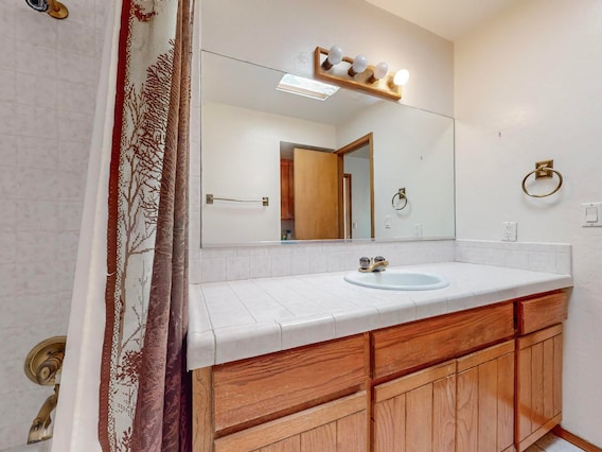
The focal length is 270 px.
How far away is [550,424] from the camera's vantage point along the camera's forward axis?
1219 mm

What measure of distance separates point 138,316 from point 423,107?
1877mm

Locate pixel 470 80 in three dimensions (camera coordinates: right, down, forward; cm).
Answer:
(109, -94, 169)

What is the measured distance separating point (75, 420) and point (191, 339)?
21 centimetres

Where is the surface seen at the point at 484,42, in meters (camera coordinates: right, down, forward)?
(1.13, -1.12, 1.60)

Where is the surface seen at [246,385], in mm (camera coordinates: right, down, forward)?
(-124, 367, 613)

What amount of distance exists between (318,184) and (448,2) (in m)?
1.25

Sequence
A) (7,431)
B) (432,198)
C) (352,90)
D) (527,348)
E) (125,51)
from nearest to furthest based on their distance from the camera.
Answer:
(125,51) < (7,431) < (527,348) < (352,90) < (432,198)

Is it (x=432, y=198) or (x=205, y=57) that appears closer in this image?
(x=205, y=57)

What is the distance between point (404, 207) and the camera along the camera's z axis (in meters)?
1.66

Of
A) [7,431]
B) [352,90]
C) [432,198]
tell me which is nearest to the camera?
[7,431]

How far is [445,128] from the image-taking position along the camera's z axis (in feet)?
5.84

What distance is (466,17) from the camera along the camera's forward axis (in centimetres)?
156

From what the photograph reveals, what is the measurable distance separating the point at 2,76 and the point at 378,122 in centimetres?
157

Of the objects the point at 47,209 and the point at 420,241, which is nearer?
the point at 47,209

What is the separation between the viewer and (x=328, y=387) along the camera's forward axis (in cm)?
70

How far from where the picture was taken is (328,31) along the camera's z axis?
54.4 inches

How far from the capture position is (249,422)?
632 mm

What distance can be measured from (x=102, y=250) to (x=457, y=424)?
1.20 metres

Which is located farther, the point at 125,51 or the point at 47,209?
the point at 47,209

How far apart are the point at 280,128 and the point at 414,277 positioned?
3.32 ft

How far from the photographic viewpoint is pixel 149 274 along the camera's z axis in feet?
1.61

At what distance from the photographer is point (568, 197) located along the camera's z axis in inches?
49.0
